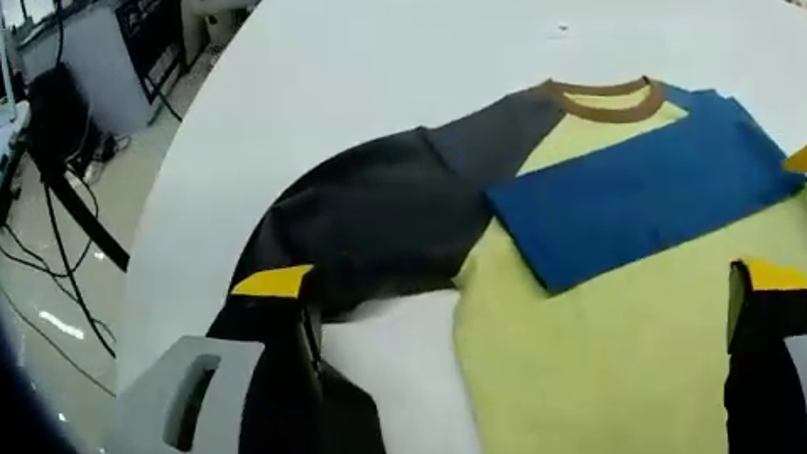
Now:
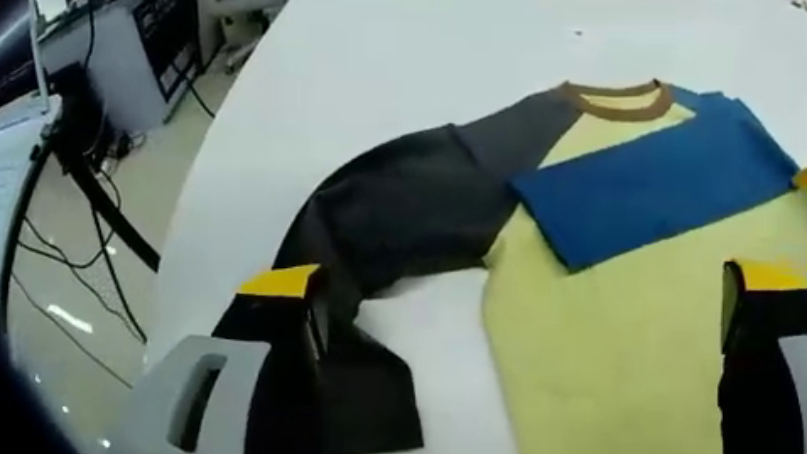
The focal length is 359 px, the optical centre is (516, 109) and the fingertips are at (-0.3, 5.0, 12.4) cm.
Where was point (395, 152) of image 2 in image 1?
[363, 159]
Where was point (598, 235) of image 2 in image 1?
[581, 250]
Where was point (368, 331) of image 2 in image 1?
[329, 359]
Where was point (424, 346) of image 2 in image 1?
[390, 376]
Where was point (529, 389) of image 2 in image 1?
[505, 419]
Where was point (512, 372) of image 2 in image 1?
[487, 401]
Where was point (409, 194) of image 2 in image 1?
[377, 204]
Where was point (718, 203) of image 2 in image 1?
[713, 211]
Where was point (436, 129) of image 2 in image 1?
[406, 132]
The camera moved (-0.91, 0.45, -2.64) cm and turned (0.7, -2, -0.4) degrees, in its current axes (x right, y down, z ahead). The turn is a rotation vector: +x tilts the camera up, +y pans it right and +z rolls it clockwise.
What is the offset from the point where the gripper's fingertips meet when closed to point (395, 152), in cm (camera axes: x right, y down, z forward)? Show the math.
In image 1: (363, 159)
Lens distortion: too large to triangulate
Depth by eye ≈ 28.2 cm
Right of the camera ≈ -9.9 cm
Down from the camera ≈ 3.6 cm
From the fingertips = (right, down, depth) - fingertips = (-9.9, 3.6, 28.2) - (-0.3, 5.0, 12.4) = (-9.6, -1.4, 15.8) cm
If I closed now, would that point be between the fingertips? no
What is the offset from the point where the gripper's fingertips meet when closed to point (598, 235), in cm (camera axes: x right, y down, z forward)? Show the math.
In image 1: (581, 250)
Lens distortion: small
Without the rotation = (581, 250) rotated by (-0.7, 2, 0.4) degrees = (593, 257)
Shift in y = 257 - 235 = 22 px
Pixels from centre = 257 - 109 = 148 px
Depth = (focal length * move down - pixels from centre * move ahead) / shift = (359 * 0.45 - 148 * (-2.64)) / 22 = (161.55 - (-390.72)) / 22 = 552.27 / 22 = 25.1 cm
Right of the camera ≈ 6.1 cm
Down from the camera ≈ 9.4 cm
From the fingertips = (right, down, depth) - fingertips = (6.1, 9.4, 25.1) - (-0.3, 5.0, 12.4) = (6.4, 4.4, 12.7) cm
If I closed now, would that point be between the fingertips? no
